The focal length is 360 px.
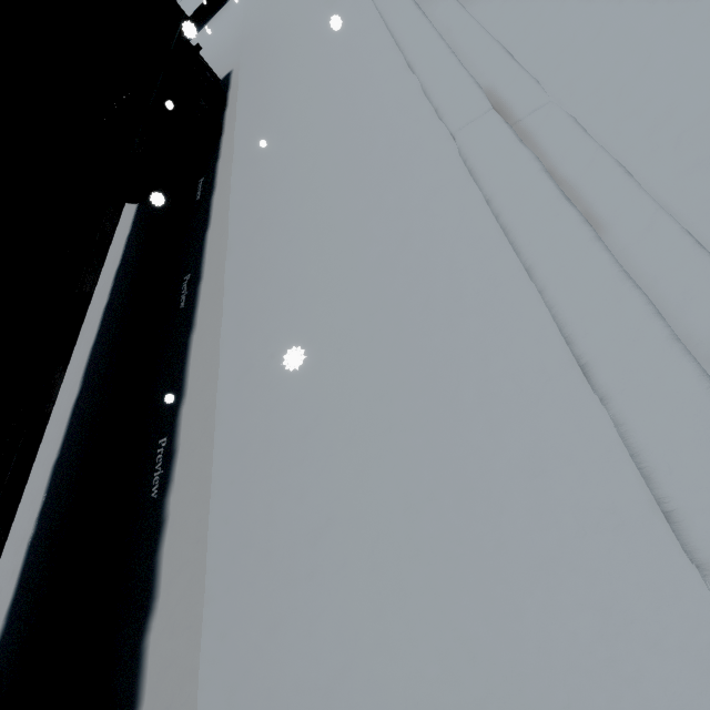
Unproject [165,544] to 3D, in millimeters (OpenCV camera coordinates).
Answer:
(-1752, 1752, 3289)

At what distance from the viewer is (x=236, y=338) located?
10.5 feet

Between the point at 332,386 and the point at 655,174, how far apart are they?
92.1 inches

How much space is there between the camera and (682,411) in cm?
139

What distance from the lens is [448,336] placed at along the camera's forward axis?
2092 mm

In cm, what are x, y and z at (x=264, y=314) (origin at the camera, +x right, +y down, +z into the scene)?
(-80, -36, 313)

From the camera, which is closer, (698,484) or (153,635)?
(698,484)

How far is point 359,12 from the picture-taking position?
475 centimetres

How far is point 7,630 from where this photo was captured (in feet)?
13.4

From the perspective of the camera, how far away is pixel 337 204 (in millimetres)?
3213

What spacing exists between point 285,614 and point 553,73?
168 inches

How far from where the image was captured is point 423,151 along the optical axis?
2885 mm

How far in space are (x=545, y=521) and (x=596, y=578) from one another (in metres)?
0.24

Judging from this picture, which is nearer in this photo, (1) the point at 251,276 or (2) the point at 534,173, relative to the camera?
(2) the point at 534,173

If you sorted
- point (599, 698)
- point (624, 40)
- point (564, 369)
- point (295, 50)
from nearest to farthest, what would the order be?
point (599, 698), point (564, 369), point (624, 40), point (295, 50)

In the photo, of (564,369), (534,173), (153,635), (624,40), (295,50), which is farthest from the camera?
(295,50)

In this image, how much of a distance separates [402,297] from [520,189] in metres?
0.98

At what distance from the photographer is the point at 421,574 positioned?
1666mm

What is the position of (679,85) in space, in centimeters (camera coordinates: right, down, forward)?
(205, -170, 224)

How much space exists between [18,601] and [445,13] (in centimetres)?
834

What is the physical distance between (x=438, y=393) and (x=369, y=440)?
49 centimetres

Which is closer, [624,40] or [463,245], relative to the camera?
[463,245]

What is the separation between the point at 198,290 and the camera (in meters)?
4.99
